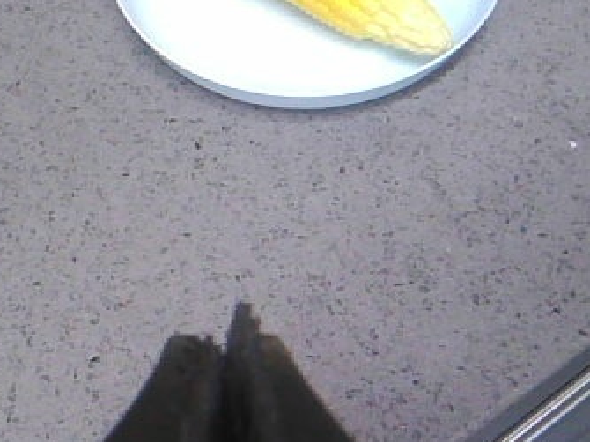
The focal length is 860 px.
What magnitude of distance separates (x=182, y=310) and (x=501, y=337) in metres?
0.117

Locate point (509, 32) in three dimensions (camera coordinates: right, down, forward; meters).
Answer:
(0.097, -0.085, 0.399)

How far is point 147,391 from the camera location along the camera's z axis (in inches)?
3.88

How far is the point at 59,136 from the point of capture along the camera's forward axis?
365mm

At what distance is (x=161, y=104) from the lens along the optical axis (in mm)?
374

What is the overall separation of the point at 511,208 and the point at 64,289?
17.8cm

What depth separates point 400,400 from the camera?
30.8 centimetres

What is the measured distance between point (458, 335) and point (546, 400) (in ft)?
0.147

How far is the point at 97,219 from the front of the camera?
34.3 centimetres

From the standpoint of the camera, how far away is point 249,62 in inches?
15.00

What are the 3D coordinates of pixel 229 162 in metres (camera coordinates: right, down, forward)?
(-0.027, -0.024, 0.359)

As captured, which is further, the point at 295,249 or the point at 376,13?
the point at 376,13

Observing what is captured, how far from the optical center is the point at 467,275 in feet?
1.095

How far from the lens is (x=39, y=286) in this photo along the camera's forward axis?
32.8cm

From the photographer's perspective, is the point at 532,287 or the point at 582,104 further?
the point at 582,104

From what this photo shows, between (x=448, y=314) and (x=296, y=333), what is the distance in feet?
0.185

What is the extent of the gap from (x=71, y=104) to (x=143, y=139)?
39 millimetres

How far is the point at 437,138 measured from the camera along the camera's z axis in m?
0.368

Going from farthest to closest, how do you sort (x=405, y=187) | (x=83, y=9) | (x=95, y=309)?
(x=83, y=9)
(x=405, y=187)
(x=95, y=309)

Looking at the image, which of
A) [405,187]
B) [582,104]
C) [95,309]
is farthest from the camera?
[582,104]

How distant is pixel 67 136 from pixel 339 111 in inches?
4.63

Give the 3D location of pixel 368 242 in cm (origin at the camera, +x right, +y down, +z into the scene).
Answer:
(2.9, 0.8, 34.1)

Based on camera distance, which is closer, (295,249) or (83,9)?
(295,249)
